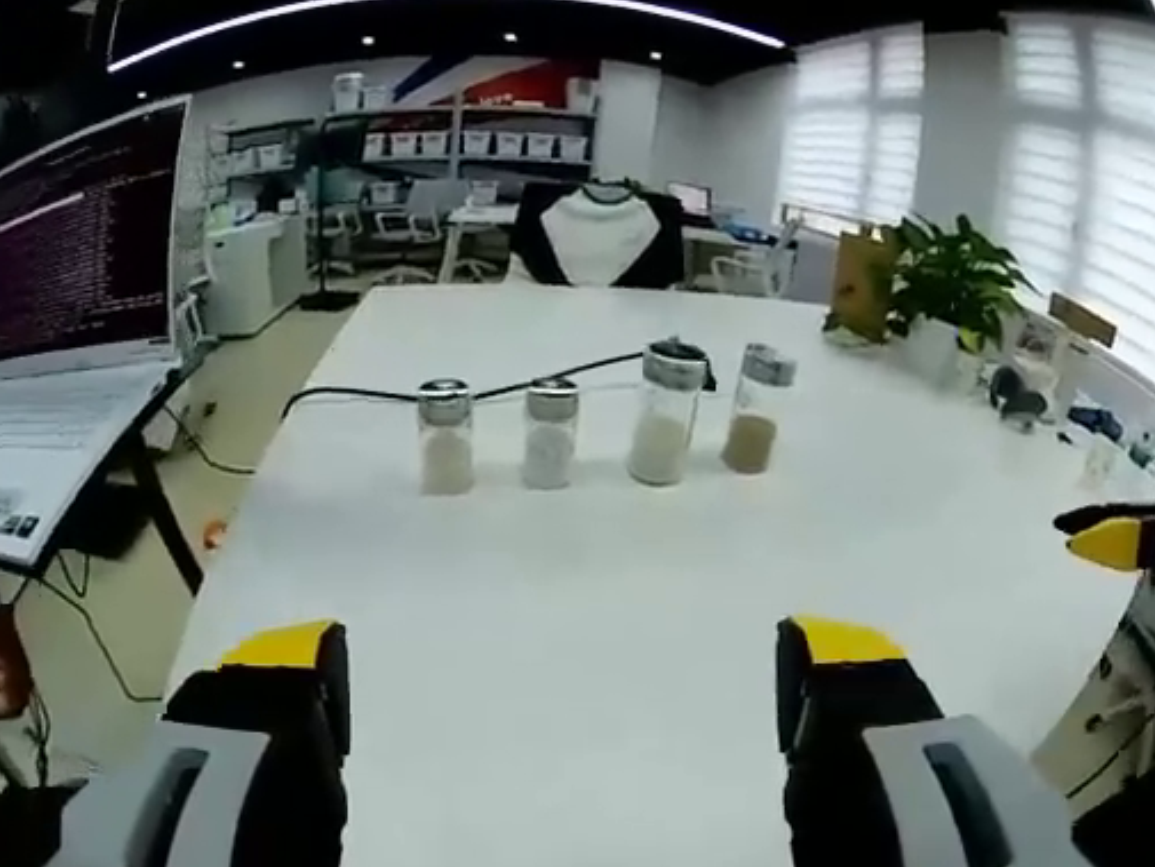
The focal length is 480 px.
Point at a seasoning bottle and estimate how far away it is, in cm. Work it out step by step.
Pixel: (447, 454)
Edge pixels: (445, 380), (445, 495)
Apparent span = 495 - 380 = 115 px
Real span ≈ 9.7 cm
Distance = focal length × real span / apparent span = 480 × 9.7 / 115 = 40.5 cm
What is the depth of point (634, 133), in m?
4.408
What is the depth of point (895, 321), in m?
1.008
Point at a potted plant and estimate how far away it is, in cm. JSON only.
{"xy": [954, 282], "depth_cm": 70.7}
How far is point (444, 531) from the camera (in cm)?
35.6
